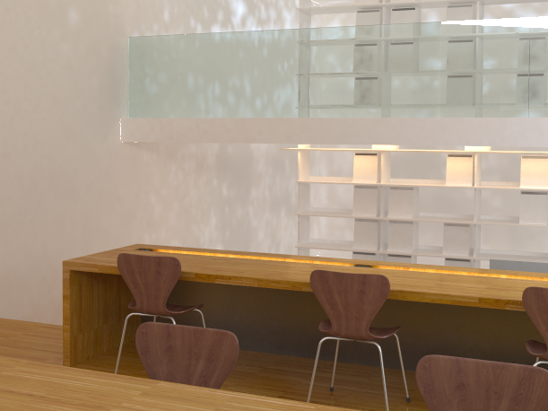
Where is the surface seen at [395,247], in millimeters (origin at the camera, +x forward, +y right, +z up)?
(7768, 1180, -403)

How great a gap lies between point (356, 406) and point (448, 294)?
0.75 meters

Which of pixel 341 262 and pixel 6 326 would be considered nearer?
pixel 341 262

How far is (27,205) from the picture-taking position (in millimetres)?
6323

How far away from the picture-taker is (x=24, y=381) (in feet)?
7.84

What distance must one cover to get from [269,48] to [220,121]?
2.53 ft

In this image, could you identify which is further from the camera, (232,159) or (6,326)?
(232,159)

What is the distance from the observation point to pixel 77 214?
691 centimetres

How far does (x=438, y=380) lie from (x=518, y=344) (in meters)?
2.12

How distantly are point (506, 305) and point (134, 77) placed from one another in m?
4.84

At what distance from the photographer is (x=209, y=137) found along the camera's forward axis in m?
7.06

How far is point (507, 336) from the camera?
14.1 feet

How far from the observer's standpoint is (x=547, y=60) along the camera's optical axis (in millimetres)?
5968

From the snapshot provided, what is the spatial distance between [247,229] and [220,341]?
292 inches

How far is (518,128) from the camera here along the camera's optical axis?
5993 millimetres

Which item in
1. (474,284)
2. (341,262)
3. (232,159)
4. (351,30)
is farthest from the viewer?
(232,159)

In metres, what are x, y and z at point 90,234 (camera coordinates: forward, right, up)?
(7.09, -1.63, -0.26)

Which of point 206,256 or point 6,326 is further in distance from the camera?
point 6,326

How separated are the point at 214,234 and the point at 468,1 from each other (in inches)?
153

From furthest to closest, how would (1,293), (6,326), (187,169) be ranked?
(187,169), (1,293), (6,326)

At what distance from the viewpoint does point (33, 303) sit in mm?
6462

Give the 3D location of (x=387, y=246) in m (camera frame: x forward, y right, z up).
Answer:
(7.80, 1.11, -0.40)

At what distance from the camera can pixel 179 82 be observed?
7263 mm
